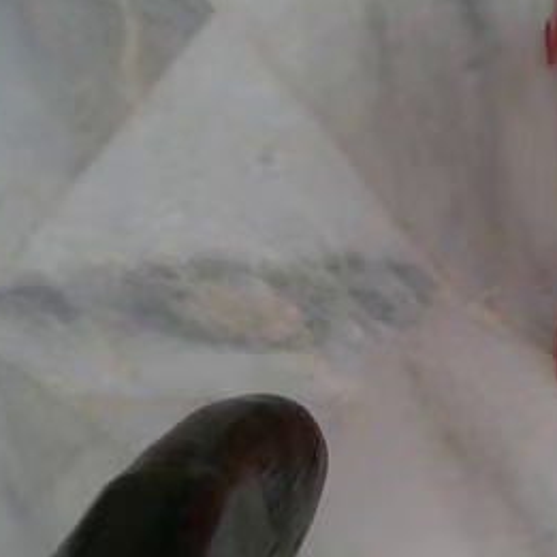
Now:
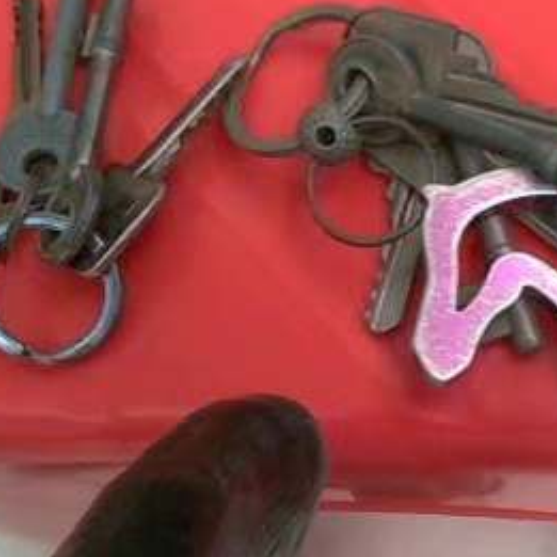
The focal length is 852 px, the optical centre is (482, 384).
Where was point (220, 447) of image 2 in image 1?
on the gripper
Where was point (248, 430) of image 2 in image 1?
on the gripper
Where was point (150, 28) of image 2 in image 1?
out of view
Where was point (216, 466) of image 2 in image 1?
on the gripper
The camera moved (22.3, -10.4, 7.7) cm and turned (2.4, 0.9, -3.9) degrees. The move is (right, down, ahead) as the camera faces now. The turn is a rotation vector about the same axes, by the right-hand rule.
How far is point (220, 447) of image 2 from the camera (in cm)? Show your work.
Same point in image 1: it moves with the camera, so can't triangulate
Estimated depth ≈ 8.1 cm
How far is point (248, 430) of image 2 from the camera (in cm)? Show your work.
Same point in image 1: it moves with the camera, so can't triangulate
Estimated depth ≈ 8.8 cm
